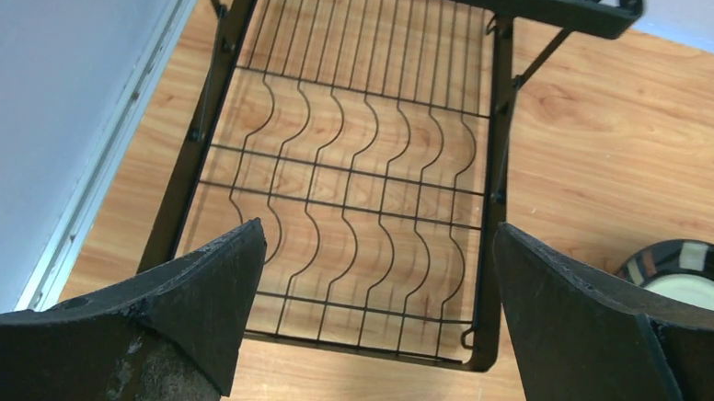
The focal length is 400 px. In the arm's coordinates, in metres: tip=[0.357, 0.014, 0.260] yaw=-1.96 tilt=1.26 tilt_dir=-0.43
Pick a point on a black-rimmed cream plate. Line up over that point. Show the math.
Black-rimmed cream plate: at (691, 271)
Going straight down, the gripper lands at: (345, 292)
Offset right in the picture: about 0.329 m
Offset up in the picture: about 0.020 m
Picture right, in the arm's axes = (cos(yaw), sin(yaw)) = (cos(-1.96), sin(-1.96)) = (-0.379, -0.925)
Picture up, in the arm's axes = (-sin(yaw), cos(yaw)) = (0.925, -0.379)
Move = offset right * picture right + offset up * picture up = 0.329 * (-0.379, -0.925) + 0.020 * (0.925, -0.379) = (-0.106, -0.312) m
Target = tip + move = (0.357, 0.014) + (-0.106, -0.312) = (0.251, -0.298) m
Distance to move = sqrt((-0.106)^2 + (-0.312)^2) = 0.330 m
Lined up already (within 0.02 m)? 0.330 >= 0.02, so no
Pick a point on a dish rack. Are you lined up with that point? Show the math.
Dish rack: at (344, 147)
Going straight down, the gripper lands at: (345, 292)
Offset right in the picture: about -0.007 m
Offset up in the picture: about 0.149 m
Picture right, in the arm's axes = (cos(yaw), sin(yaw)) = (cos(-1.96), sin(-1.96)) = (-0.379, -0.925)
Picture up, in the arm's axes = (-sin(yaw), cos(yaw)) = (0.925, -0.379)
Move = offset right * picture right + offset up * picture up = -0.007 * (-0.379, -0.925) + 0.149 * (0.925, -0.379) = (0.140, -0.050) m
Target = tip + move = (0.357, 0.014) + (0.140, -0.050) = (0.497, -0.036) m
Distance to move = sqrt(0.140^2 + (-0.050)^2) = 0.149 m
Lined up (within 0.02 m)? 0.149 >= 0.02, so no
